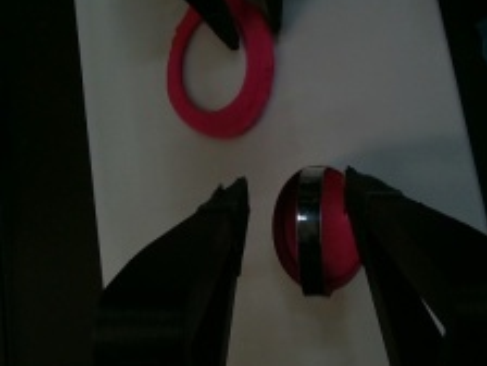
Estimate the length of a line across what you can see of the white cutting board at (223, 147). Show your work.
Real size ≈ 27.5 cm
Edge pixels: (91, 165), (462, 115)
Apparent size = √((462 − 91)² + (165 − 115)²) = 374 px
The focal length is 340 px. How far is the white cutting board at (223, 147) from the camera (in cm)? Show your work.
Distance = focal length × real size ÷ apparent size = 340 × 27.5 ÷ 374 = 25.0 cm
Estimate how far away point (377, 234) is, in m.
0.112
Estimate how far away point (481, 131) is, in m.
0.213
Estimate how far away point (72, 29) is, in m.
0.284
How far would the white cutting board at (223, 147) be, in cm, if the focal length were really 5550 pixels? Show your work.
Distance = focal length × real size ÷ apparent size = 5550 × 27.5 ÷ 374 = 408.1 cm
